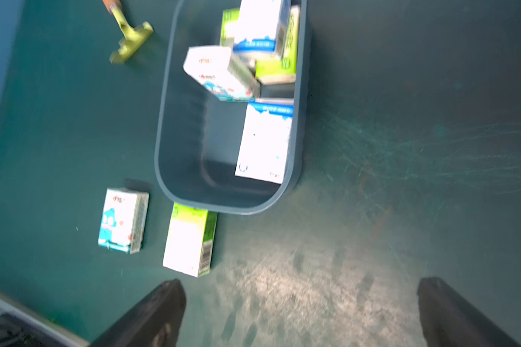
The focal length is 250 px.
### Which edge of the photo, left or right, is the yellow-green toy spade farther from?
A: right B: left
A

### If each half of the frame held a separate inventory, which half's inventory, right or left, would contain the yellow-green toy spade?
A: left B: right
A

